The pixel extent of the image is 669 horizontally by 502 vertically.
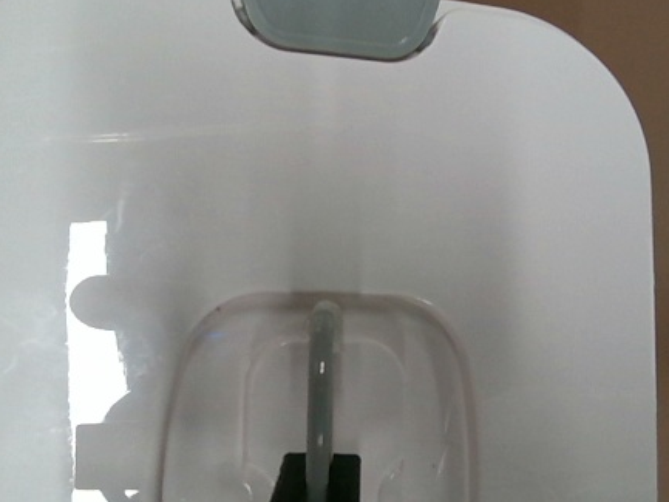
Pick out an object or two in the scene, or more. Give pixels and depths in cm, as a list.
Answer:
- thin handle [319, 382]: 17.5 cm

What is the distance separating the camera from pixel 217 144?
0.641 ft

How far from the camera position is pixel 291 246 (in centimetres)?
19.8

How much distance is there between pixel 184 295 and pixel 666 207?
1.661 ft

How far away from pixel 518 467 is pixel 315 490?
0.274ft

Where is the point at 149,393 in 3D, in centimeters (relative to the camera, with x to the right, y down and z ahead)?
(-5.8, 4.5, 19.0)

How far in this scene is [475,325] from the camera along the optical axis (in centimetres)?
20.1

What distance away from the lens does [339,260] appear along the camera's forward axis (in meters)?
0.200

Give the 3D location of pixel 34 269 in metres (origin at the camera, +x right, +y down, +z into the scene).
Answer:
(-0.090, 0.006, 0.183)

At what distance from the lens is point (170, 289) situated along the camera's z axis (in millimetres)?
193

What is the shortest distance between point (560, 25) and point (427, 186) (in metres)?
0.389

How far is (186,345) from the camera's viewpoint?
0.193m

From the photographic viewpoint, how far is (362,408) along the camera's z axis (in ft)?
0.650

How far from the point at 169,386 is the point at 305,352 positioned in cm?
4.4

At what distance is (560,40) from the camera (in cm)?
20.4
